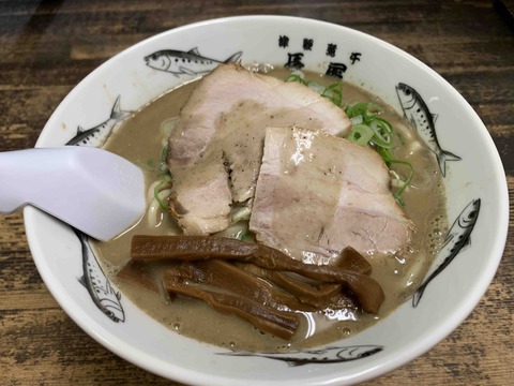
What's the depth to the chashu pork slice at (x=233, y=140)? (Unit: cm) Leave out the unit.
30.4
